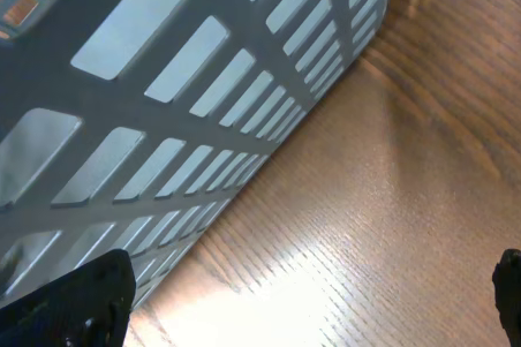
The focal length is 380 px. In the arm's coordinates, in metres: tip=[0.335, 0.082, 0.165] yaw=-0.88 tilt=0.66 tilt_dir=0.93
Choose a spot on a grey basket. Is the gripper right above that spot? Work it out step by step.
Grey basket: pixel (140, 65)
Where the gripper would land: (352, 233)
Error right in the image ~ -0.031 m
Error up in the image ~ 0.047 m
Image right, in the arm's axes = (cos(yaw), sin(yaw)) = (cos(-0.88), sin(-0.88)) = (0.637, -0.771)
Image up, in the arm's axes = (-sin(yaw), cos(yaw)) = (0.771, 0.637)
Move = error right * image right + error up * image up = -0.031 * (0.637, -0.771) + 0.047 * (0.771, 0.637) = (0.016, 0.054) m
New position = tip + move = (0.335, 0.082) + (0.016, 0.054) = (0.351, 0.136) m
Distance to move = sqrt(0.016**2 + 0.054**2) = 0.056 m
Lined up (within 0.02 m)? 0.056 >= 0.02, so no
